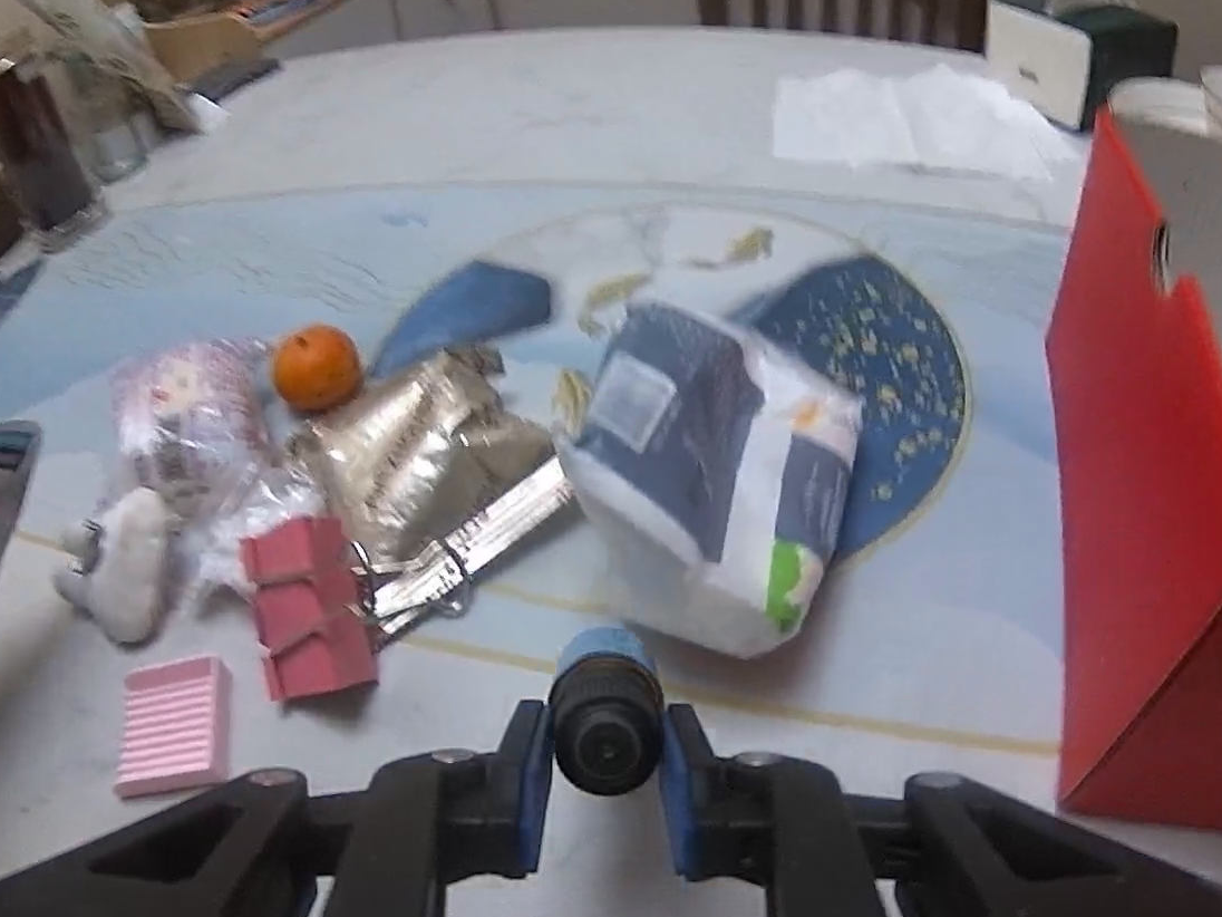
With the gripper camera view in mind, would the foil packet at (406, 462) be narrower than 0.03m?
no

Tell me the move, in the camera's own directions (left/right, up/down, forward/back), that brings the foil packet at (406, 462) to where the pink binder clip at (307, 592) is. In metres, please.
left: 0.022m, then down: 0.040m, then back: 0.035m

